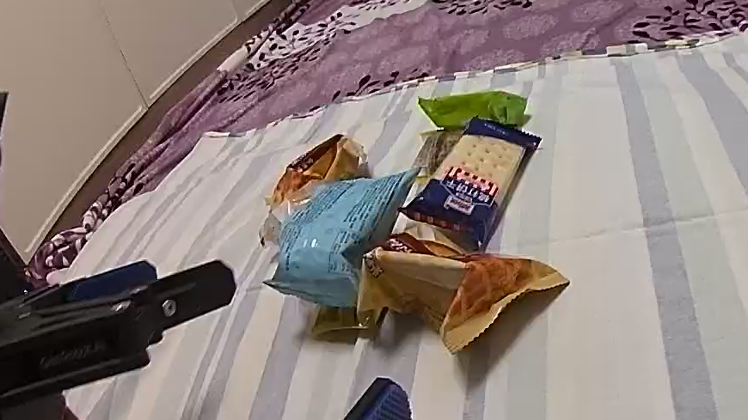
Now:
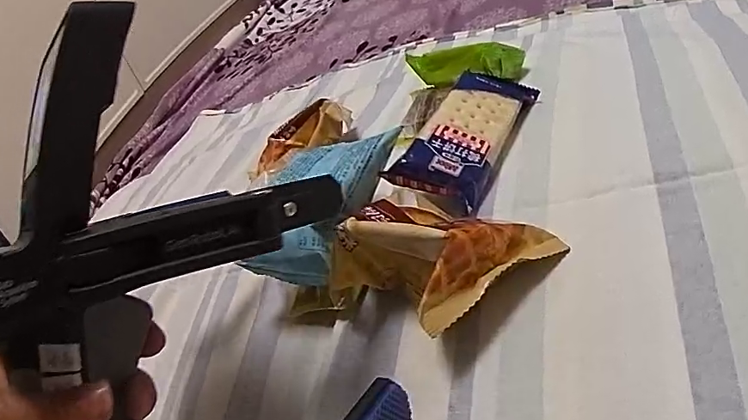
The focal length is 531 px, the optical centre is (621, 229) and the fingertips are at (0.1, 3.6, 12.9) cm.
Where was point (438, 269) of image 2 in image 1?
[459, 296]
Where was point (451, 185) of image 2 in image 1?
[464, 222]
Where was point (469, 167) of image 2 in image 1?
[480, 206]
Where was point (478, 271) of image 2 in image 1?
[492, 299]
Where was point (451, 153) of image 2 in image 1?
[463, 193]
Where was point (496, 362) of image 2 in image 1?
[505, 377]
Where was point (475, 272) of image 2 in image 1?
[490, 299]
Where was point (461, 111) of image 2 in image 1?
[471, 155]
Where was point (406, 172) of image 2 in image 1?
[423, 209]
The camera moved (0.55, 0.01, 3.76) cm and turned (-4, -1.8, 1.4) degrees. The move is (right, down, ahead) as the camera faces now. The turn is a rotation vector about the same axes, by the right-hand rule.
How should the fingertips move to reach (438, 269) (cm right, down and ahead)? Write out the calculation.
Match in image 1: (459, 296)
Lens distortion: small
Without the rotation = (459, 296) rotated by (4, 1.8, -1.4) degrees = (479, 262)
Shift in x = 479 - 438 = 41 px
Pixels from centre = 479 - 621 = -142 px
Depth = (focal length × move right - pixels from centre × move ahead) / shift = (531 × 0.55 - (-142) × 3.76) / 41 = (292.05 - (-533.92)) / 41 = 825.97 / 41 = 20.1 cm
Right of the camera ≈ -7.2 cm
Down from the camera ≈ 1.6 cm
From the fingertips = (right, down, depth) - fingertips = (-7.2, 1.6, 20.1) - (0.1, 3.6, 12.9) = (-7.3, -2.0, 7.2) cm
Between the fingers? no
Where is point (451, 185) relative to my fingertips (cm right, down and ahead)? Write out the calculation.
Match in image 1: (464, 222)
Lens distortion: small
Without the rotation = (464, 222) rotated by (4, 1.8, -1.4) degrees = (481, 189)
Shift in x = 481 - 451 = 30 px
Pixels from centre = 481 - 621 = -140 px
Depth = (focal length × move right - pixels from centre × move ahead) / shift = (531 × 0.55 - (-140) × 3.76) / 30 = (292.05 - (-526.4)) / 30 = 818.45 / 30 = 27.3 cm
Right of the camera ≈ -9.1 cm
Down from the camera ≈ -2.3 cm
From the fingertips = (right, down, depth) - fingertips = (-9.1, -2.3, 27.3) - (0.1, 3.6, 12.9) = (-9.2, -5.9, 14.4) cm
Between the fingers? no
